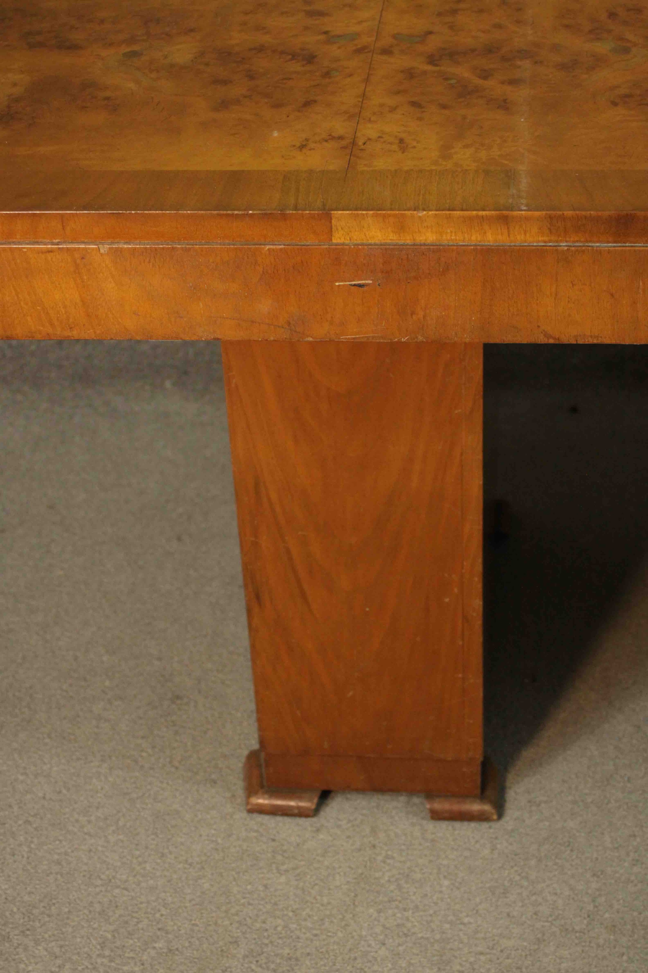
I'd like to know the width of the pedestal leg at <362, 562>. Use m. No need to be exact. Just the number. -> 0.3
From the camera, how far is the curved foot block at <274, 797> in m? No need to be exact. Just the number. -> 2.1
